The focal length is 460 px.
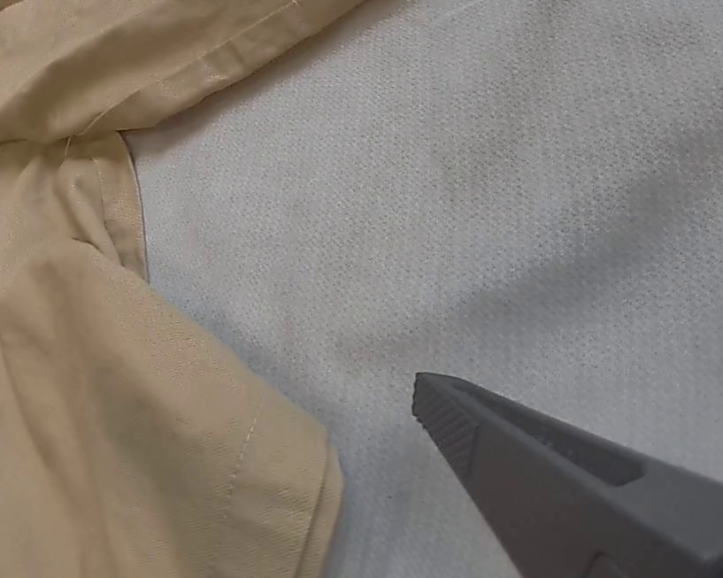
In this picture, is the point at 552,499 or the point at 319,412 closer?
the point at 552,499

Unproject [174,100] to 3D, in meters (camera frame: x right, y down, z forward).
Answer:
(-0.074, -0.076, 0.166)

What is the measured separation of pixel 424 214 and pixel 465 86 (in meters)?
0.044

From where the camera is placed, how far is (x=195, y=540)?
0.126 metres

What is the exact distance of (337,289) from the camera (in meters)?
0.138

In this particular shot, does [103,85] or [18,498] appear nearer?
[18,498]

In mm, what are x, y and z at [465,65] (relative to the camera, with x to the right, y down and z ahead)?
(37, -70, 143)

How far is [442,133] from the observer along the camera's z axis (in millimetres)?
141

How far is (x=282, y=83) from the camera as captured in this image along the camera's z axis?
0.166 meters

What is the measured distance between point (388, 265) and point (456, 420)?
0.174 ft

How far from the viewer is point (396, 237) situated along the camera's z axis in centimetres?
13.7

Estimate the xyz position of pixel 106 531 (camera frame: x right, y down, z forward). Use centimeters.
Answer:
(-7.5, 8.5, 13.4)

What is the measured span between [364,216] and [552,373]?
67 millimetres

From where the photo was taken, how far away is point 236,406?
0.408ft

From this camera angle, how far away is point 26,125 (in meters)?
0.181

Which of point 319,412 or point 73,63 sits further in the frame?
point 73,63

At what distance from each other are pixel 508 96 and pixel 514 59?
0.014 metres

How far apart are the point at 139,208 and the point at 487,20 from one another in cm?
15.3

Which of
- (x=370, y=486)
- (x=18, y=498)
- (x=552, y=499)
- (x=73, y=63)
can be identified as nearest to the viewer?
(x=552, y=499)

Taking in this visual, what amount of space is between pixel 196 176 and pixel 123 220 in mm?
38

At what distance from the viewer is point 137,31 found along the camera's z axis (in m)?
0.164

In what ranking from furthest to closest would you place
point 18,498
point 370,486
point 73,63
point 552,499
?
point 73,63, point 18,498, point 370,486, point 552,499

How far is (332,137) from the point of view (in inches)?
6.02
